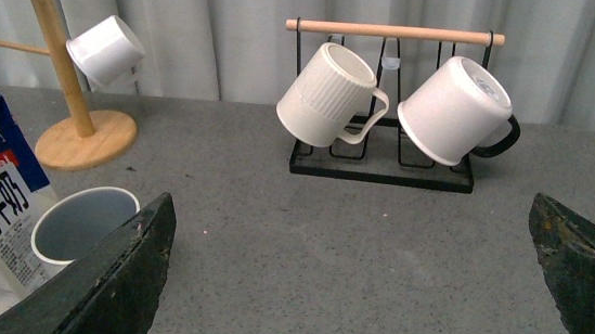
1. Let me know the depth of the cup located at x=337, y=82.
45.5 cm.
